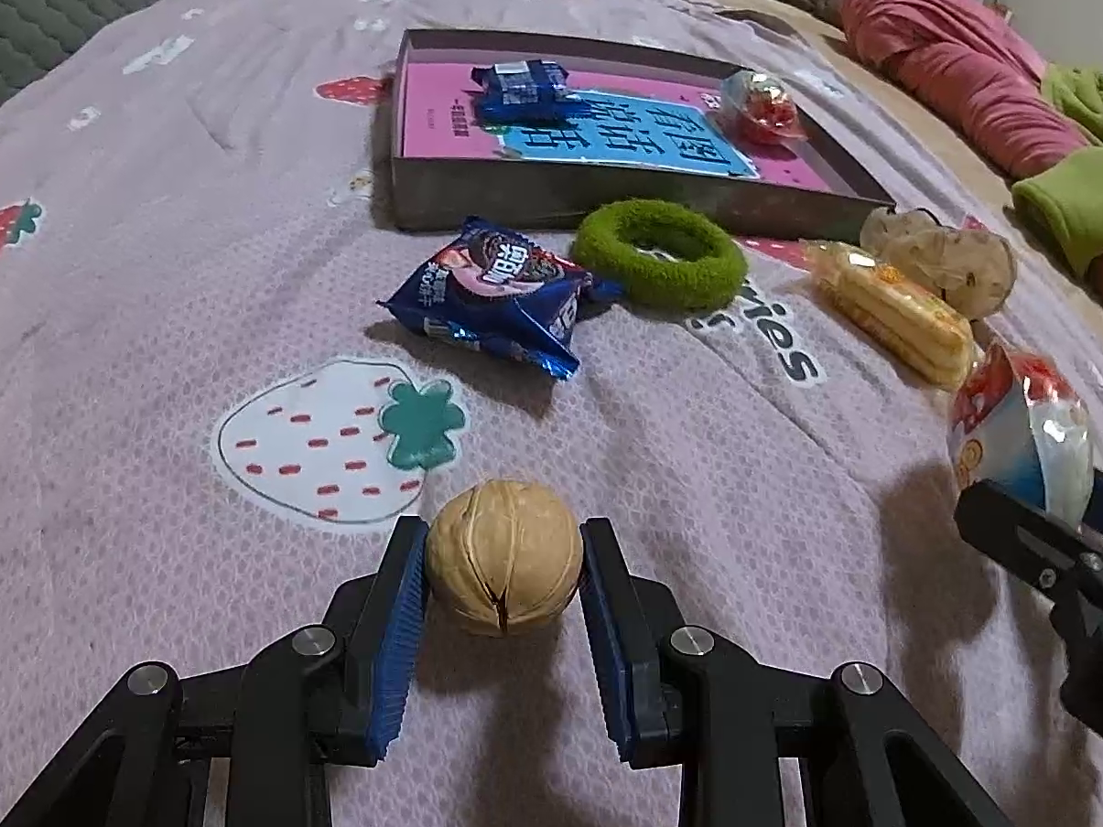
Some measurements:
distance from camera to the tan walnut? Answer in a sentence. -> The tan walnut appears at a camera distance of 102 mm.
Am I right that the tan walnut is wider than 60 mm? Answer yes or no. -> no
